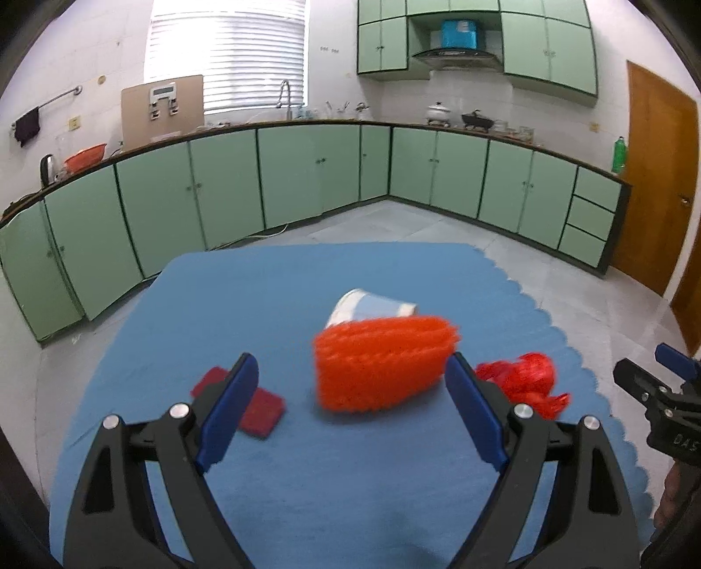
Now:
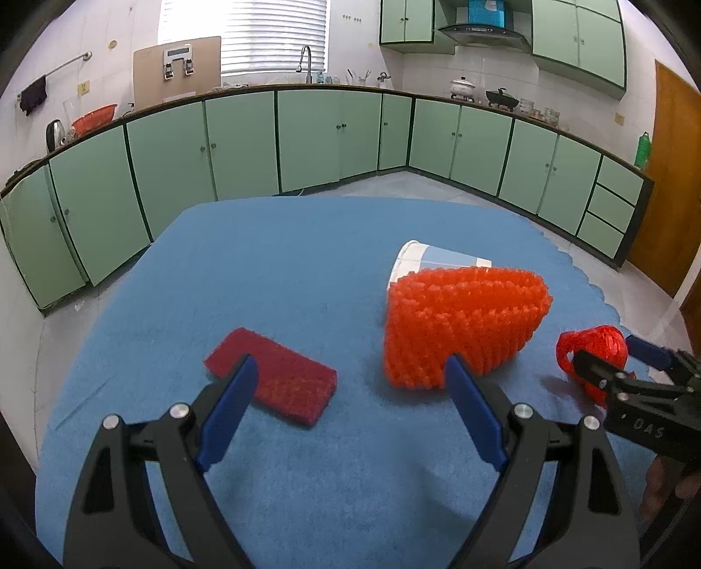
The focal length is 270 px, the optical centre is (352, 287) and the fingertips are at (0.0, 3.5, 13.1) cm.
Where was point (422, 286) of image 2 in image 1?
[334, 337]
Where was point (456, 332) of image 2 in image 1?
[364, 372]
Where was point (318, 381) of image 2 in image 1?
[270, 406]
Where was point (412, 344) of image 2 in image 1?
[329, 379]
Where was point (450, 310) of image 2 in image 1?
[354, 355]
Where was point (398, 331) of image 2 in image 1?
[323, 370]
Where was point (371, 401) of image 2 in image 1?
[311, 421]
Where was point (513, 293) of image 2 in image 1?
[412, 338]
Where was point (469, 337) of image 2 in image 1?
[373, 374]
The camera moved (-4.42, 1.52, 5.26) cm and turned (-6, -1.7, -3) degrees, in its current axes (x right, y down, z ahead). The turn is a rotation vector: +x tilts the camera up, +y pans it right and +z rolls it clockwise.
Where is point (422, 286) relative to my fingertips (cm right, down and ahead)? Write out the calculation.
Same point in image 1: (334, 337)
Lens distortion: small
Without the rotation = (334, 337) rotated by (6, 1.7, 3) degrees = (340, 307)
Disparity in x = 340 − 422 = -82 px
Pixels from centre = 340 − 352 = -12 px
Depth = (focal length × move right − pixels from centre × move ahead) / disparity = (270 × (-4.42) − (-12) × 5.26) / (-82) = (-1193.4 − (-63.12)) / (-82) = -1130.28 / (-82) = 13.8 cm
Right of the camera = (x − centre x) × depth / focal length = (422 − 352) × 13.8 / 270 = 3.6 cm
Down from the camera = (y − centre y) × depth / focal length = (286 − 287) × 13.8 / 270 = -0.1 cm
Offset = (right, down, depth) − fingertips = (3.6, -0.1, 13.8) − (0.0, 3.5, 13.1) = (3.6, -3.6, 0.7) cm
Would the fingertips close on that exact spot? no
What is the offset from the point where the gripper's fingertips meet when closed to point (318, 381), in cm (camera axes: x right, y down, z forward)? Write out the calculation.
Same point in image 1: (270, 406)
Lens distortion: too large to triangulate
Depth ≈ 15.3 cm
Right of the camera ≈ -2.0 cm
Down from the camera ≈ 5.6 cm
Offset = (right, down, depth) − fingertips = (-2.0, 5.6, 15.3) − (0.0, 3.5, 13.1) = (-2.0, 2.1, 2.2) cm
Would the fingertips close on that exact spot? no
